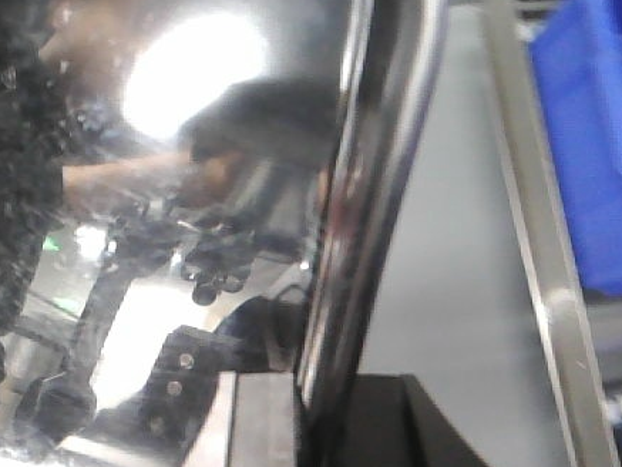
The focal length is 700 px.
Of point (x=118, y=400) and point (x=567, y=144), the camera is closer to point (x=118, y=400).
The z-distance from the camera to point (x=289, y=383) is 106 mm.
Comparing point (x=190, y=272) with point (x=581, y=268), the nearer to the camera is point (x=190, y=272).
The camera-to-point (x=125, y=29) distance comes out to 157 mm.
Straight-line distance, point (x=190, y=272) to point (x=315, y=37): 62 mm.
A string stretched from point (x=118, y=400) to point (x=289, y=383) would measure 77 mm.
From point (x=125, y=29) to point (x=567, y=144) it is 757 mm.
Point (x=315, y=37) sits 136 mm from the camera.
